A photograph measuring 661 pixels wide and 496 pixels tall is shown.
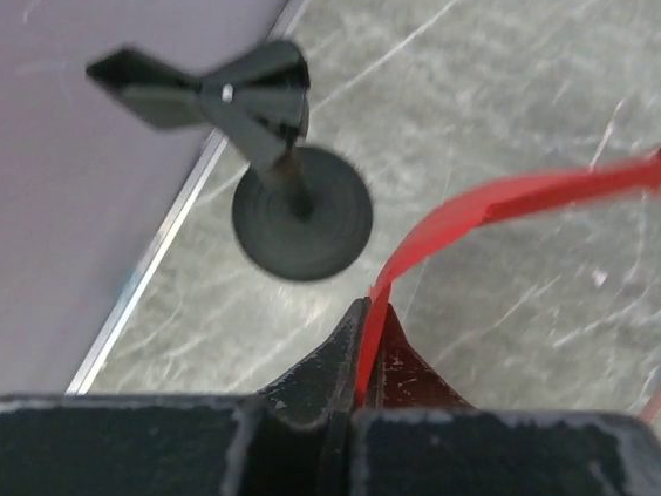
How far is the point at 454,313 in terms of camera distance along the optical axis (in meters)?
0.40

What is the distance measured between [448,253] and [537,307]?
85 millimetres

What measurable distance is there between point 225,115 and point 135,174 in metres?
0.21

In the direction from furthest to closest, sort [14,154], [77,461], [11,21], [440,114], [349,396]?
[440,114]
[14,154]
[11,21]
[349,396]
[77,461]

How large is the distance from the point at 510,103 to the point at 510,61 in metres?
0.04

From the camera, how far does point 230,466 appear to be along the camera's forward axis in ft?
0.11

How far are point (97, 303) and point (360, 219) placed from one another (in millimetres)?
206

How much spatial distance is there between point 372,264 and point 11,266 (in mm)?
233

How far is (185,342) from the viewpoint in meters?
0.40

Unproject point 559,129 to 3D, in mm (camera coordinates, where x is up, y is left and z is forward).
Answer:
(102, -197, 414)

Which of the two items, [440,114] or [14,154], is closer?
[14,154]

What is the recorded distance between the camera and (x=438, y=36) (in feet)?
1.41

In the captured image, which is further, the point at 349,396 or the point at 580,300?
the point at 580,300

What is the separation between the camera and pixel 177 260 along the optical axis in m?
0.41

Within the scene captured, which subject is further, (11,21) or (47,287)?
(47,287)

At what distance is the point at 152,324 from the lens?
40.8 centimetres

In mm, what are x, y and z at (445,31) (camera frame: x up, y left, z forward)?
(188, -101, 430)

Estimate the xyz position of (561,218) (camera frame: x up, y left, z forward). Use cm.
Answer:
(2.5, -19.4, 40.3)

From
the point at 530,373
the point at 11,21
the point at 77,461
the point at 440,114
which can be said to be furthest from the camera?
the point at 440,114

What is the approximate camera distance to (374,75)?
0.43m

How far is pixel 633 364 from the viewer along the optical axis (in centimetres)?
38.4

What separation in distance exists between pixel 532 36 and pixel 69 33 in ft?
1.16

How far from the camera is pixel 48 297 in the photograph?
34.6 centimetres
